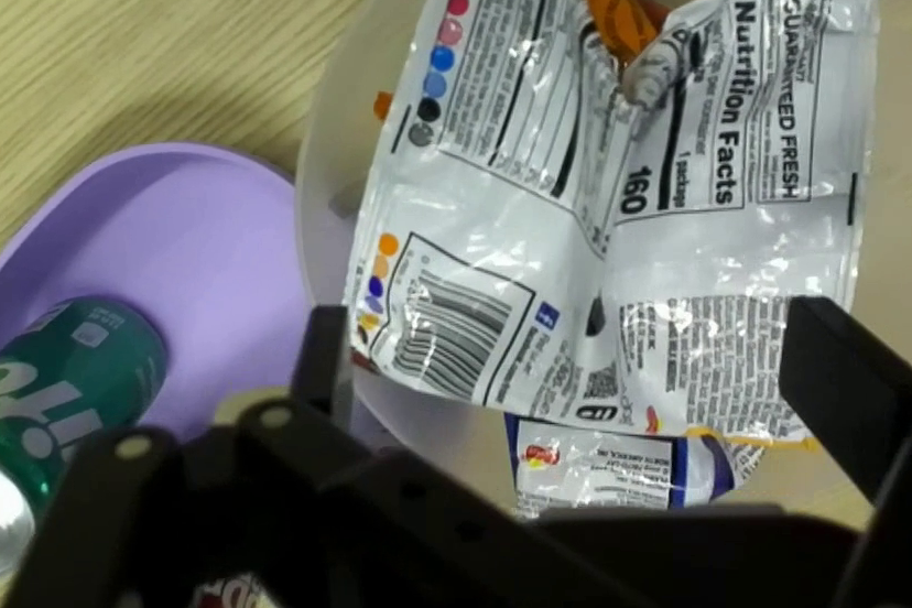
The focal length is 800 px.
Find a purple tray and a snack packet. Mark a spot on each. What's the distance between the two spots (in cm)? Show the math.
Purple tray: at (161, 234), depth ~ 32.1 cm
Snack packet: at (557, 311), depth ~ 19.2 cm
Offset across the image ~ 13.7 cm
Depth offset = 32.1 - 19.2 = 12.9 cm
Straight-line distance = sqrt(offset across the image**2 + depth offset**2) = sqrt(13.7**2 + 12.9**2) = 18.8 cm
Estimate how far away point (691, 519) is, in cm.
9.2
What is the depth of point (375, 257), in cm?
19.5
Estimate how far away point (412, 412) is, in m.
0.26
